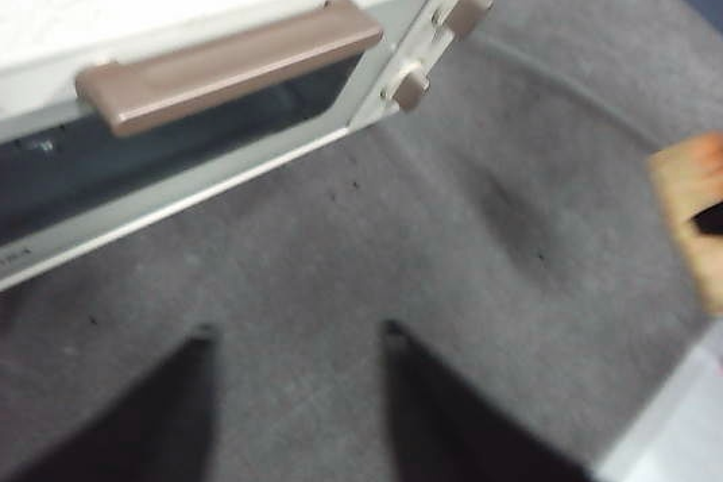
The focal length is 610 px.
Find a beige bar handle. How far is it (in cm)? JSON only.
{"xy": [143, 95], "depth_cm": 21.5}
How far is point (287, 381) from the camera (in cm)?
37.9
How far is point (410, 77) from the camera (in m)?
0.426
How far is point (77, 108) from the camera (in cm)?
23.1
